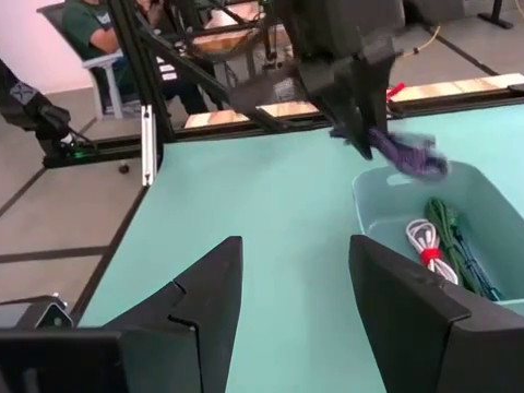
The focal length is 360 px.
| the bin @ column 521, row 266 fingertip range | 311 mm |
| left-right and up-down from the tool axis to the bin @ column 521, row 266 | 219 mm right, then 122 mm down |
